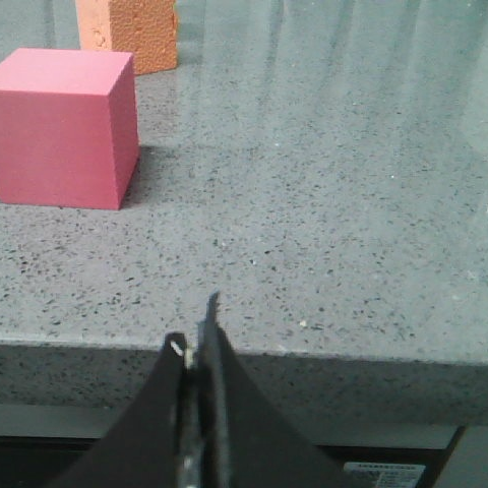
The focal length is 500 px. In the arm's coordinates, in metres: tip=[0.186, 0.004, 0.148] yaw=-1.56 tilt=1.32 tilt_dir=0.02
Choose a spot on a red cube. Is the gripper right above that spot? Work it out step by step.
Red cube: at (55, 109)
Going straight down, the gripper lands at: (204, 475)
Error right in the picture ≈ -0.061 m
Error up in the picture ≈ 0.136 m
Picture right, in the arm's axes = (cos(yaw), sin(yaw)) = (cos(-1.56), sin(-1.56)) = (0.011, -1.000)
Picture up, in the arm's axes = (-sin(yaw), cos(yaw)) = (1.000, 0.011)
Move = error right × picture right + error up × picture up = -0.061 × (0.011, -1.000) + 0.136 × (1.000, 0.011) = (0.135, 0.062) m
Target = tip + move = (0.186, 0.004) + (0.135, 0.062) = (0.321, 0.066) m
Length of the move = √(0.135² + 0.062²) = 0.149 m
Lined up (within 0.02 m)? 0.149 ≥ 0.02, so no
